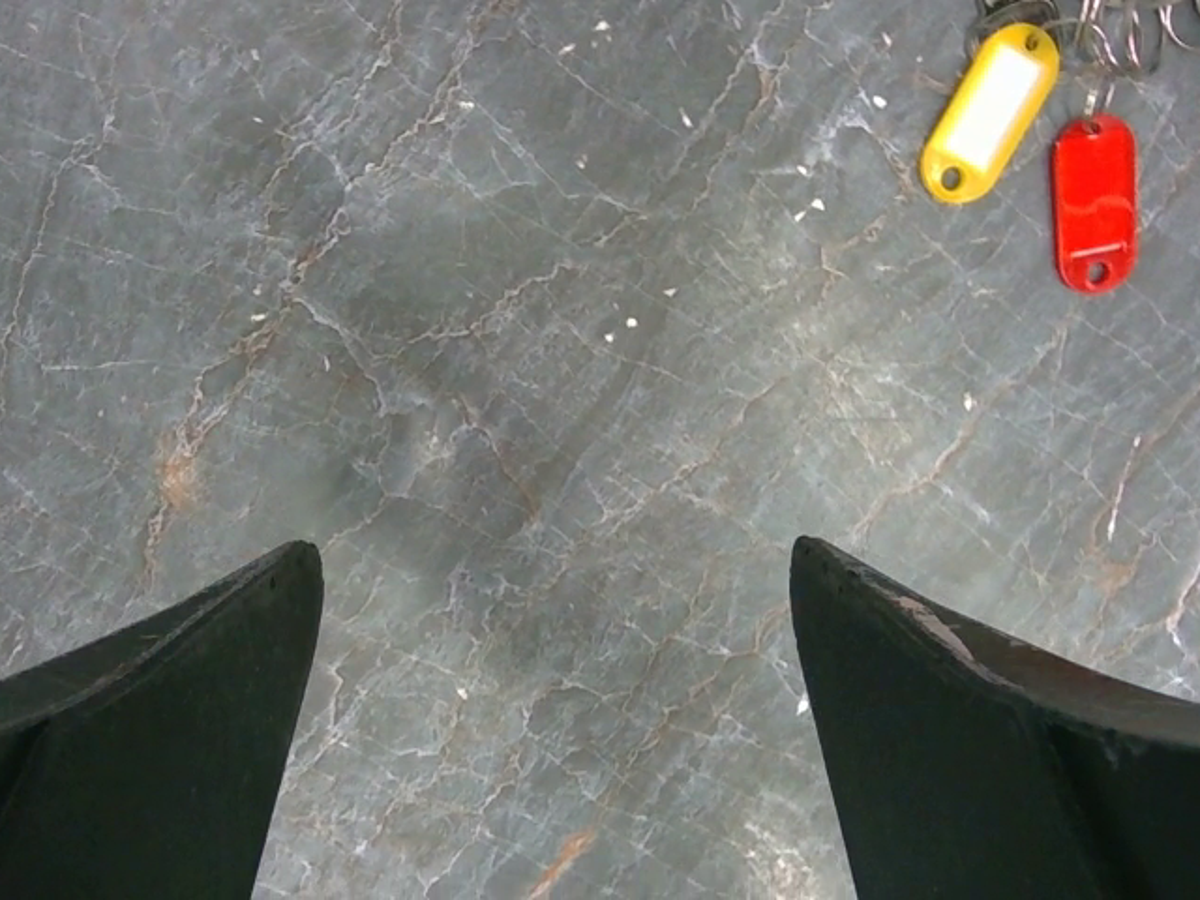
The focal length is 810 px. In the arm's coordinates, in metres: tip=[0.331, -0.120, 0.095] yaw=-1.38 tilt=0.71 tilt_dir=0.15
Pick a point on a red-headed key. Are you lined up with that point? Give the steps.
Red-headed key: pixel (1094, 154)
Going straight down, the gripper lands at: (542, 466)
Error right in the picture ~ 0.153 m
Error up in the picture ~ 0.087 m
Picture right, in the arm's axes = (cos(yaw), sin(yaw)) = (cos(-1.38), sin(-1.38)) = (0.190, -0.982)
Picture up, in the arm's axes = (-sin(yaw), cos(yaw)) = (0.982, 0.190)
Move = error right * picture right + error up * picture up = 0.153 * (0.190, -0.982) + 0.087 * (0.982, 0.190) = (0.115, -0.134) m
Goal = tip + move = (0.331, -0.120) + (0.115, -0.134) = (0.446, -0.254) m
Distance to move = sqrt(0.115**2 + (-0.134)**2) = 0.177 m
Lined up (within 0.02 m)? 0.177 >= 0.02, so no
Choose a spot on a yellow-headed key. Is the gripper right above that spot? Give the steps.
Yellow-headed key: pixel (1009, 75)
Going straight down, the gripper lands at: (542, 466)
Error right in the picture ~ 0.126 m
Error up in the picture ~ 0.106 m
Picture right, in the arm's axes = (cos(yaw), sin(yaw)) = (cos(-1.38), sin(-1.38)) = (0.190, -0.982)
Picture up, in the arm's axes = (-sin(yaw), cos(yaw)) = (0.982, 0.190)
Move = error right * picture right + error up * picture up = 0.126 * (0.190, -0.982) + 0.106 * (0.982, 0.190) = (0.128, -0.104) m
Goal = tip + move = (0.331, -0.120) + (0.128, -0.104) = (0.459, -0.224) m
Distance to move = sqrt(0.128**2 + (-0.104)**2) = 0.165 m
Lined up (within 0.02 m)? 0.165 >= 0.02, so no
